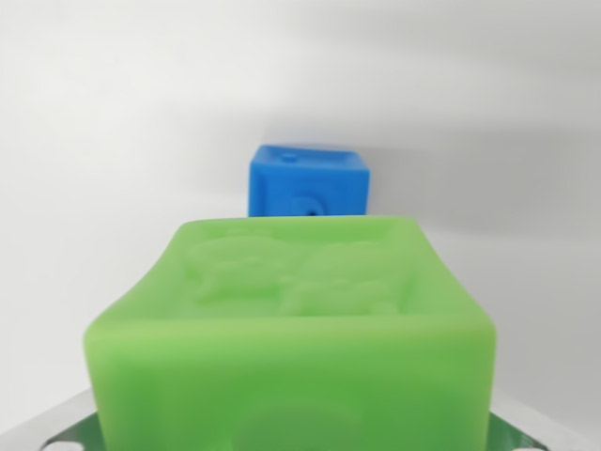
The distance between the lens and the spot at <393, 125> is 10.0 inches.
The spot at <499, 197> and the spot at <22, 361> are 11.8 inches apart.
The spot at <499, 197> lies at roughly 10.4 inches from the camera.
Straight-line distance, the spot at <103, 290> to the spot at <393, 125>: 7.6 inches.
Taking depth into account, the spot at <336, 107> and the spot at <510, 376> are 7.7 inches apart.
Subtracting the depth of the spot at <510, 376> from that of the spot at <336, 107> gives -1.8 inches.
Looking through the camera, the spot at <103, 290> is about 11.1 inches away.
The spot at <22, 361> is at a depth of 11.6 inches.
